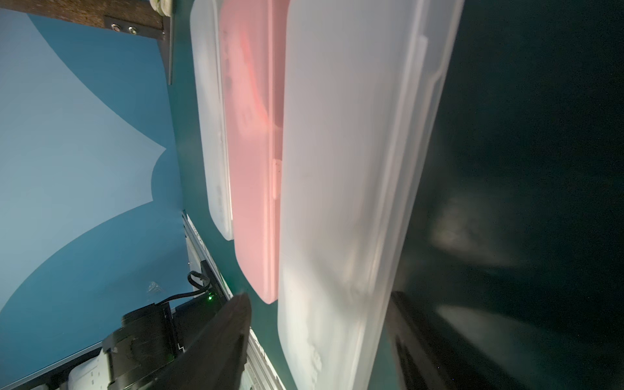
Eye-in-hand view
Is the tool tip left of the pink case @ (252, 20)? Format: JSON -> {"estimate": false}
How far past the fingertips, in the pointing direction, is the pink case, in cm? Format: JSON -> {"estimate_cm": 9.3}
